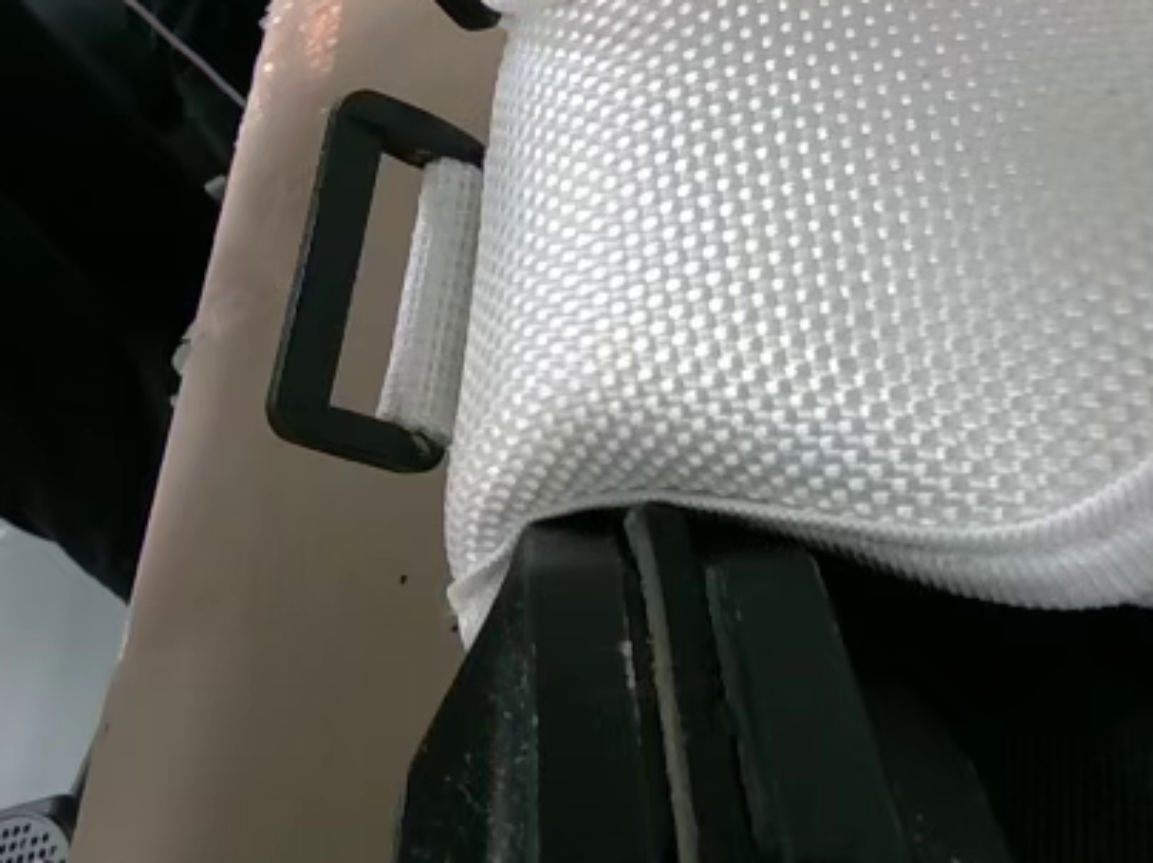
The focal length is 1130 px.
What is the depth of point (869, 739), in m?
0.059
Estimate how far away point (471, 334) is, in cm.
9.2
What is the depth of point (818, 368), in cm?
7.0
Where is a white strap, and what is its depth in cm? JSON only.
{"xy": [442, 257], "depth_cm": 11.4}
